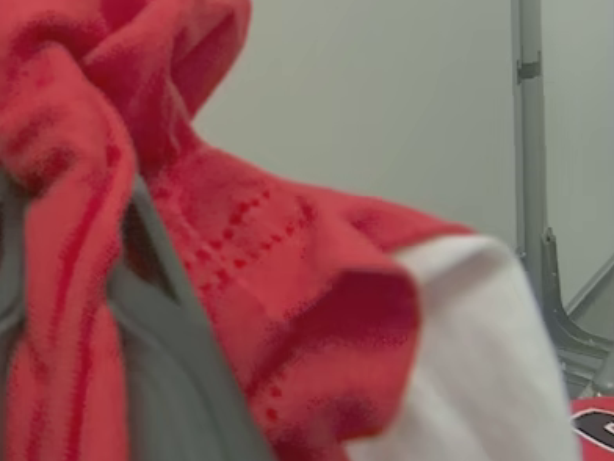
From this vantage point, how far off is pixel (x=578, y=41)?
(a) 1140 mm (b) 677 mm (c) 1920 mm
(a) 1140 mm
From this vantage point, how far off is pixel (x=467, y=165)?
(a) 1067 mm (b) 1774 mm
(a) 1067 mm
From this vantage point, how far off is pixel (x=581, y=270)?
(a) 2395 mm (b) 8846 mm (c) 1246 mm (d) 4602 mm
(c) 1246 mm
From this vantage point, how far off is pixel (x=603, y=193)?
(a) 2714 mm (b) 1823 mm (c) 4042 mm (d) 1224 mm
(d) 1224 mm
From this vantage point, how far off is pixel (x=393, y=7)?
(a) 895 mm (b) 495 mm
(a) 895 mm
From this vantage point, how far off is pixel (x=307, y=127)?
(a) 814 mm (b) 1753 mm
(a) 814 mm
